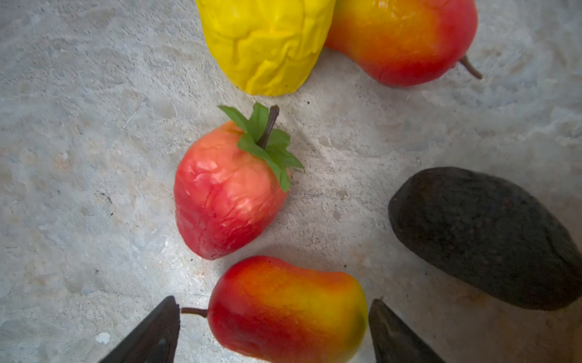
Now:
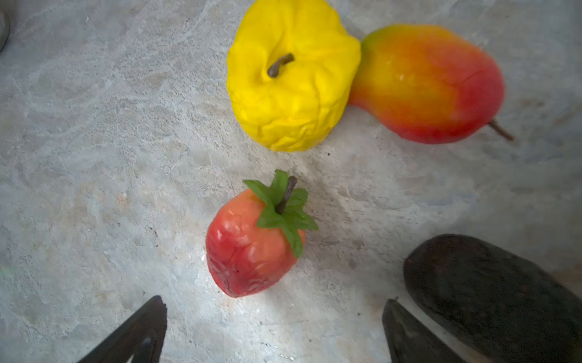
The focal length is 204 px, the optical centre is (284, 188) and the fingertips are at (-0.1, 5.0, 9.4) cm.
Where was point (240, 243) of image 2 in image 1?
[217, 179]
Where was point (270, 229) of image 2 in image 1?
[252, 161]
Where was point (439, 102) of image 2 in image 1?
[421, 28]
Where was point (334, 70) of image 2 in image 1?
out of view
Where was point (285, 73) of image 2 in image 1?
out of view
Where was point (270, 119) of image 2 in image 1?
[248, 28]
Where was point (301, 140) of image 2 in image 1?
[282, 67]
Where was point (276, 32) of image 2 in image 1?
out of view
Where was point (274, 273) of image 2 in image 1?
[259, 215]
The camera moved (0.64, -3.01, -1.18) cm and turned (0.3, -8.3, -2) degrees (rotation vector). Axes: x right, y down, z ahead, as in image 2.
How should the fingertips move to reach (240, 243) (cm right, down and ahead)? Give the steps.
Match in image 1: (217, 179)
Lens distortion: small
With the camera's turn undone = (217, 179) rotated by (-0.3, 8.3, 2) degrees = (249, 179)
Parallax in y = 179 − 243 = -64 px
Pixels from centre = 179 − 188 = -9 px
Depth = (focal length × move down − pixels from centre × move ahead) ÷ parallax = (204 × (-3.01) − (-9) × (-1.18)) ÷ (-64) = (-614.04 − 10.62) ÷ (-64) = -624.66 ÷ (-64) = 9.8 cm
Right of the camera ≈ -2.1 cm
Down from the camera ≈ 2.4 cm
From the fingertips = (right, down, depth) − fingertips = (-2.1, 2.4, 9.8) − (-0.1, 5.0, 9.4) = (-2.0, -2.6, 0.4) cm
Between the fingers? no
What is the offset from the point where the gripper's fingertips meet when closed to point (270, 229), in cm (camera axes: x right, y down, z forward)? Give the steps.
Match in image 1: (252, 161)
Lens distortion: small
With the camera's turn undone = (252, 161) rotated by (-0.3, 8.3, 2) degrees = (283, 162)
Parallax in y = 162 − 229 = -67 px
Pixels from centre = 162 − 188 = -26 px
Depth = (focal length × move down − pixels from centre × move ahead) ÷ parallax = (204 × (-3.01) − (-26) × (-1.18)) ÷ (-67) = (-614.04 − 30.68) ÷ (-67) = -644.72 ÷ (-67) = 9.6 cm
Right of the camera = (x − centre x) × depth ÷ focal length = (270 − 284) × 9.6 ÷ 204 = -0.7 cm
Down from the camera = (y − centre y) × depth ÷ focal length = (229 − 188) × 9.6 ÷ 204 = 1.9 cm
From the fingertips = (right, down, depth) − fingertips = (-0.7, 1.9, 9.6) − (-0.1, 5.0, 9.4) = (-0.6, -3.1, 0.2) cm
Between the fingers? no
